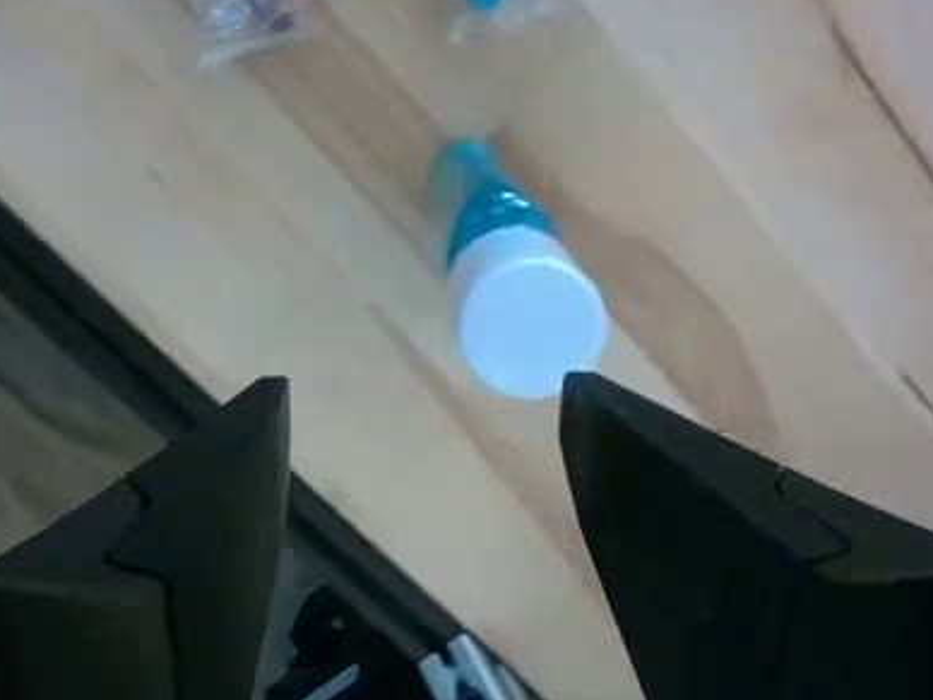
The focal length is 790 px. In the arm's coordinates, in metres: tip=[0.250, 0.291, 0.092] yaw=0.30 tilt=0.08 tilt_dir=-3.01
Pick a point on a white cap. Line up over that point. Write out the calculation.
White cap: at (532, 323)
Going straight down, the gripper lands at: (439, 210)
Error right in the picture ≈ 0.014 m
Error up in the picture ≈ 0.005 m, after correcting for the viewing angle (in raw pixels, the point is below the landing spot)
Picture right, in the arm's axes = (cos(yaw), sin(yaw)) = (cos(0.30), sin(0.30)) = (0.955, 0.296)
Picture up, in the arm's axes = (-sin(yaw), cos(yaw)) = (-0.296, 0.955)
Move = error right · picture right + error up · picture up = 0.014 · (0.955, 0.296) + 0.005 · (-0.296, 0.955) = (0.012, 0.009) m
Target = tip + move = (0.250, 0.291) + (0.012, 0.009) = (0.262, 0.300) m
Distance to move = √(0.012² + 0.009²) = 0.015 m
Lined up before moving (within 0.02 m)? 0.015 < 0.02, so yes
